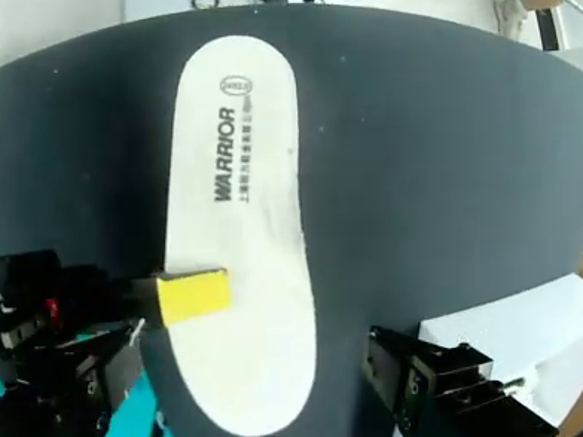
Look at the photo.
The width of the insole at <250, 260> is 7.4 centimeters.
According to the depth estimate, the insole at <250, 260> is 16.7 centimeters from the camera.
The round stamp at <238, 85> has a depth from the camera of 15.9 centimeters.
